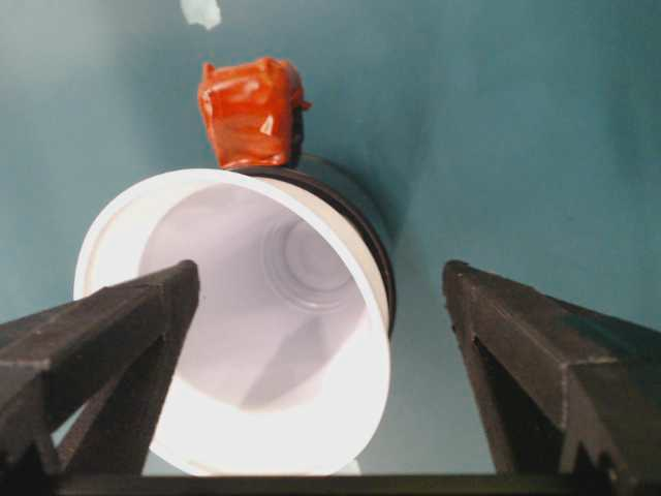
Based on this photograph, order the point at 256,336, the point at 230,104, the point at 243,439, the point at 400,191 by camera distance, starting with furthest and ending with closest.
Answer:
the point at 400,191, the point at 256,336, the point at 243,439, the point at 230,104

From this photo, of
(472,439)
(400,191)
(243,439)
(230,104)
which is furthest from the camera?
(472,439)

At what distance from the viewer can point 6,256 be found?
0.793ft

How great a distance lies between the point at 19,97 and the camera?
22.6 centimetres

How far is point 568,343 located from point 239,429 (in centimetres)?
12.2

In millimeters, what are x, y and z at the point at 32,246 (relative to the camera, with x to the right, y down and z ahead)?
(-116, -12, 240)

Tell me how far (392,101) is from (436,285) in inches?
2.65

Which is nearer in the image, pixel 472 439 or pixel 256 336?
pixel 256 336

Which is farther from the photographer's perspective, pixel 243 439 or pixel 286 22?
pixel 286 22

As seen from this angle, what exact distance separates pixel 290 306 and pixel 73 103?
0.105 m

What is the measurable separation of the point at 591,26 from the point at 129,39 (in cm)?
15.5

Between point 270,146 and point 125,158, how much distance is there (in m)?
0.093

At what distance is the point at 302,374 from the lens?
197mm

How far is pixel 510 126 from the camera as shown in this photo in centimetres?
22.0

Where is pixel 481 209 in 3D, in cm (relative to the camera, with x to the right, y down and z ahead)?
(4.9, -2.5, 22.8)

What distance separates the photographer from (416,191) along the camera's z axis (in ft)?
0.748

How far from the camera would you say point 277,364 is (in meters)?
0.200

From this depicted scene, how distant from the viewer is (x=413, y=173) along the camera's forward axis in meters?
0.226

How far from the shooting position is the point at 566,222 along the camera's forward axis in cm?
22.8

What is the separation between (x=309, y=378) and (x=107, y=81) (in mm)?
125

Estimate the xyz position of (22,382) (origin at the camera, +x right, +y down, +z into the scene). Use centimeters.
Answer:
(-3.1, 1.0, 6.1)

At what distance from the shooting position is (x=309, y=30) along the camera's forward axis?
0.705ft
